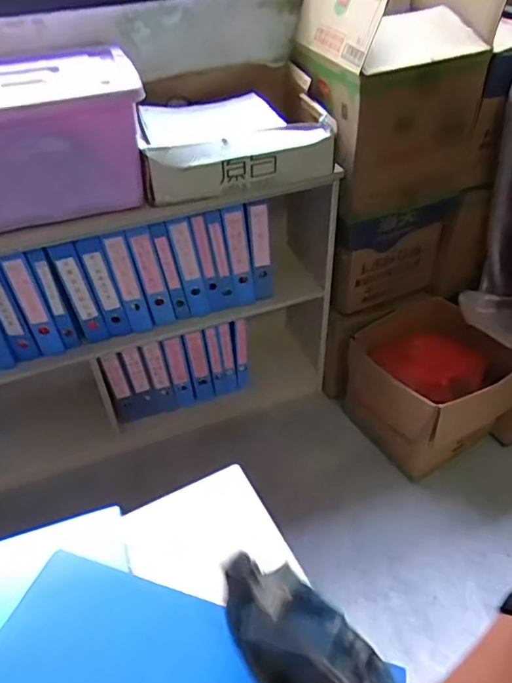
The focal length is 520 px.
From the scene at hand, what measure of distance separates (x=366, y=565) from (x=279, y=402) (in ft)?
1.947

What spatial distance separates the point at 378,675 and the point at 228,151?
0.980m

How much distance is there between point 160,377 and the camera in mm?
1532

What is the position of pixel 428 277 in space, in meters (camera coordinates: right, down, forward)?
(0.513, -0.190, 1.545)

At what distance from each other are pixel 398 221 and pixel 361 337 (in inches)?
13.20

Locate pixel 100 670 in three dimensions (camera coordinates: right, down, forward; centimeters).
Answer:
(-12.4, 26.2, 41.3)

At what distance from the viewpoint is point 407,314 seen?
4.828 ft

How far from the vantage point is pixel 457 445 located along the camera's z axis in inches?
57.58

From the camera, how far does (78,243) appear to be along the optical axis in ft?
3.823

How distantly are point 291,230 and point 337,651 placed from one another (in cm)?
110.3

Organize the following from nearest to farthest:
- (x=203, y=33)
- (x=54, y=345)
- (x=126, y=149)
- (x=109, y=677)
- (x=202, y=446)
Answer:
(x=109, y=677), (x=126, y=149), (x=203, y=33), (x=54, y=345), (x=202, y=446)

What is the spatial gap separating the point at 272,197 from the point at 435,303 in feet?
2.056

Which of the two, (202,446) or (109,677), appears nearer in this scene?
(109,677)

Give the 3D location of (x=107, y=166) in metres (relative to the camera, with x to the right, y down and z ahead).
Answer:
(-0.303, -0.356, 1.057)

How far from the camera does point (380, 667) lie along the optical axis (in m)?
0.401

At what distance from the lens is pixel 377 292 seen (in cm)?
156.1

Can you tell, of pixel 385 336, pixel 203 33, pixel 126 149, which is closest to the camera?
pixel 126 149

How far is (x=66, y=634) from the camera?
42.5 centimetres

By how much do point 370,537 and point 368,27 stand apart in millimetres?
1172

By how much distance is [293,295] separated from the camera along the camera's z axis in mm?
1491

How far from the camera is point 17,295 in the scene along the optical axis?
1197 mm

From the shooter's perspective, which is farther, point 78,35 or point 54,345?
point 54,345

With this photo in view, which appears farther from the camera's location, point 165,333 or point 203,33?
point 165,333
